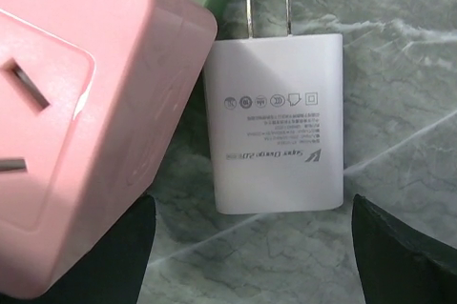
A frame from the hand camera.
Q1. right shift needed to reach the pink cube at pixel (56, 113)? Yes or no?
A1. No.

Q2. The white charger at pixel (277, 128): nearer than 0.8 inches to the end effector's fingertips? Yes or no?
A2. No.

